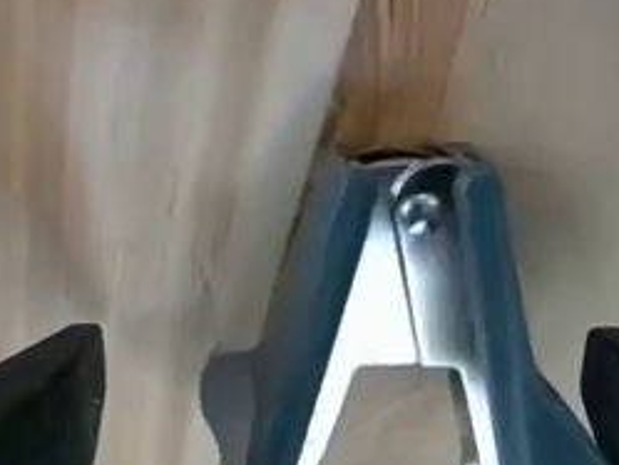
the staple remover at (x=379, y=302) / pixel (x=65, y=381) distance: 4 cm.
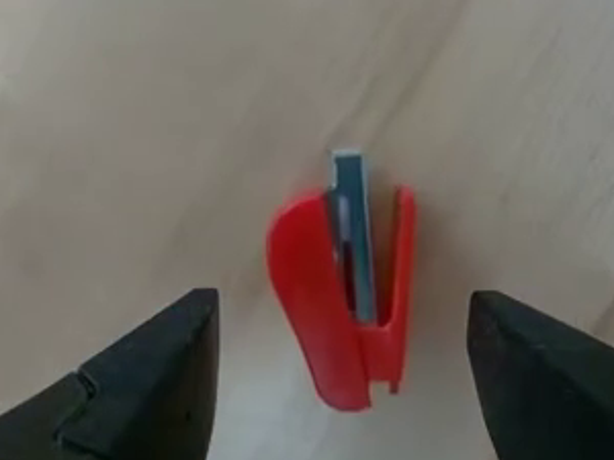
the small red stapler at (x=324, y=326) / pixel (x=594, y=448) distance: 5 cm.
